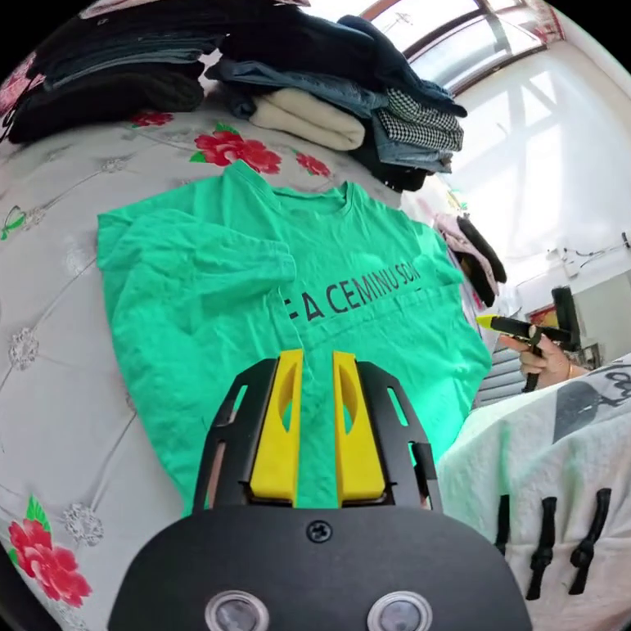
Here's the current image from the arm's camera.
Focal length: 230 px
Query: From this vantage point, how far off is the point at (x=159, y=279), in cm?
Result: 15.7 centimeters
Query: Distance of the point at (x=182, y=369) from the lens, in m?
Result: 0.139 meters
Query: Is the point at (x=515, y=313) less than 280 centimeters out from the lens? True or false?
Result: true
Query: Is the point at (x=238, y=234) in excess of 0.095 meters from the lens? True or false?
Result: true
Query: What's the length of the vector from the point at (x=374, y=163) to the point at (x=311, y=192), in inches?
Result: 13.7 inches
